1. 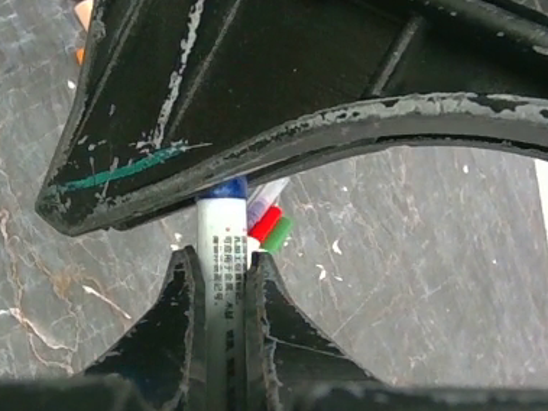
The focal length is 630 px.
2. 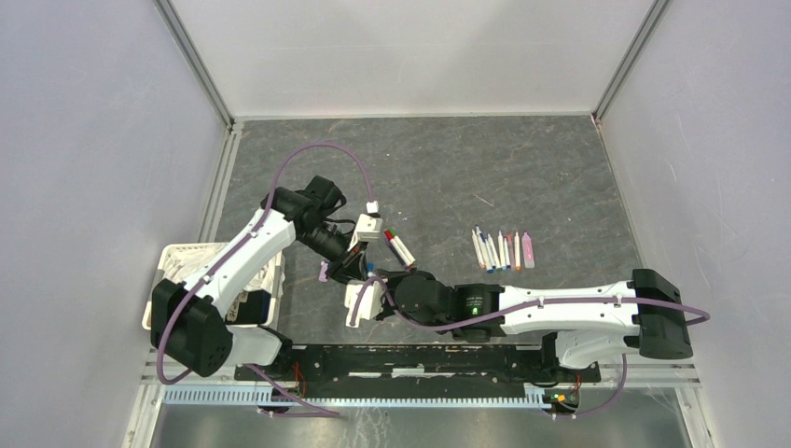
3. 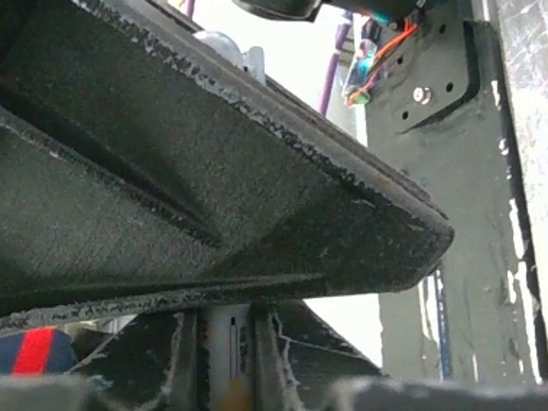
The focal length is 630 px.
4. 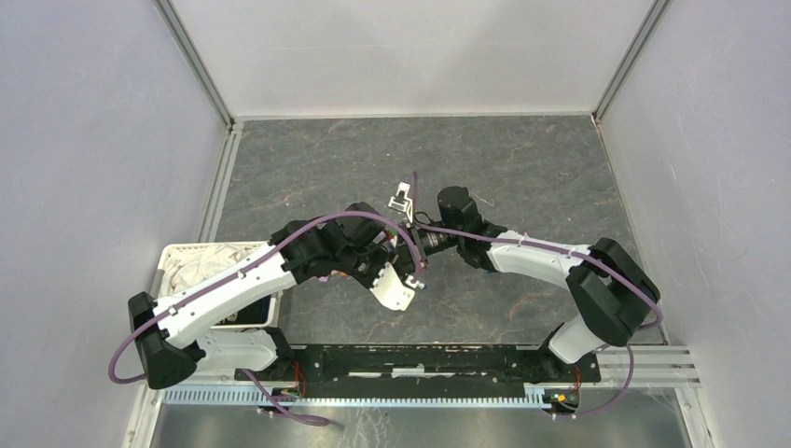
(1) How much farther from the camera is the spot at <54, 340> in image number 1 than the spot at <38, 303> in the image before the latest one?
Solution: 21.3 centimetres
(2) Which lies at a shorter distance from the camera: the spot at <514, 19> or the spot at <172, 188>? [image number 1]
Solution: The spot at <514, 19>
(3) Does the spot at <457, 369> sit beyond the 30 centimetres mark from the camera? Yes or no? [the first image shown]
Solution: Yes
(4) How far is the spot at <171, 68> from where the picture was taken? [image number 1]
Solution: ~12.4 centimetres
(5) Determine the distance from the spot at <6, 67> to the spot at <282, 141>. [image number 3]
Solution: ~4.3 centimetres
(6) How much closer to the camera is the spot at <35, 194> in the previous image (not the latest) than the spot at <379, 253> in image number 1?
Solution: 40.3 centimetres
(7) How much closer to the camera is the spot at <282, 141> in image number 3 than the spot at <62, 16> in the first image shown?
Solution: 23.6 centimetres
